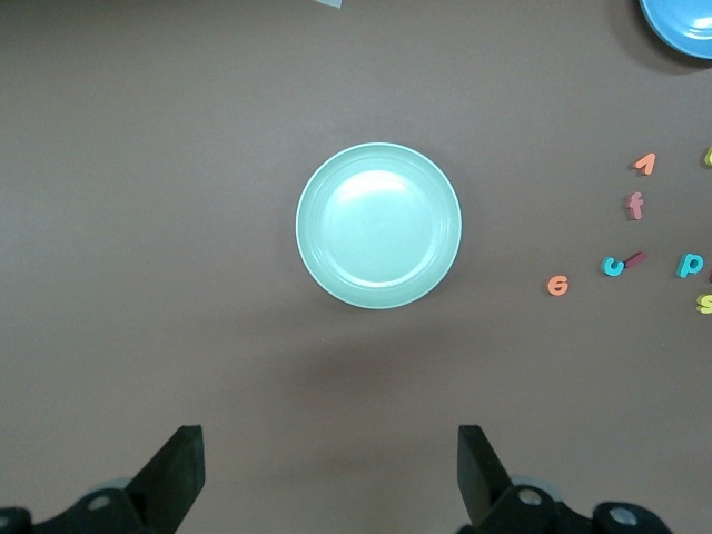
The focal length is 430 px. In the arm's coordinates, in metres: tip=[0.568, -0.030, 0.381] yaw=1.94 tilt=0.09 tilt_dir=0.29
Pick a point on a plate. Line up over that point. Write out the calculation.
Plate: pixel (379, 221)
Going straight down, the gripper lands at: (353, 269)
Offset right in the picture ≈ 0.033 m
Offset up in the picture ≈ 0.058 m
Picture right, in the arm's axes = (cos(yaw), sin(yaw)) = (cos(1.94), sin(1.94)) = (-0.361, 0.933)
Picture up, in the arm's axes = (-sin(yaw), cos(yaw)) = (-0.933, -0.361)
Move = offset right * picture right + offset up * picture up = 0.033 * (-0.361, 0.933) + 0.058 * (-0.933, -0.361) = (-0.066, 0.010) m
New position = tip + move = (0.568, -0.030) + (-0.066, 0.010) = (0.502, -0.020) m
Length of the move = sqrt((-0.066)^2 + 0.010^2) = 0.067 m
Lined up before the move (within 0.02 m)? 0.067 >= 0.02, so no
